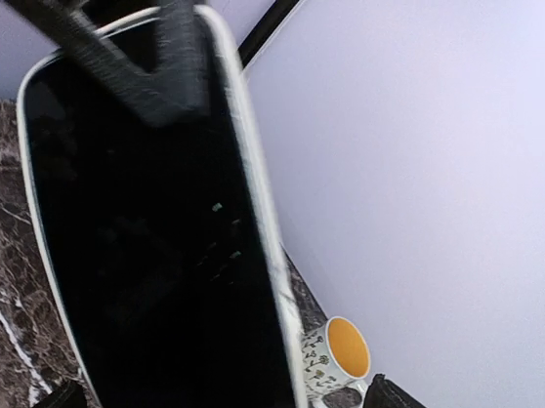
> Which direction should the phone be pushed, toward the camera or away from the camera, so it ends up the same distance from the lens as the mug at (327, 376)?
away from the camera
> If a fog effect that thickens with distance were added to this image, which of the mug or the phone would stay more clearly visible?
the phone
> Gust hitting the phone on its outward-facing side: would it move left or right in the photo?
right
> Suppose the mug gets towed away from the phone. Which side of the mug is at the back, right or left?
left
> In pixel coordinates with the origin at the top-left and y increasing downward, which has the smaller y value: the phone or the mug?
the phone
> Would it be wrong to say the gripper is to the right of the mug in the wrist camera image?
yes
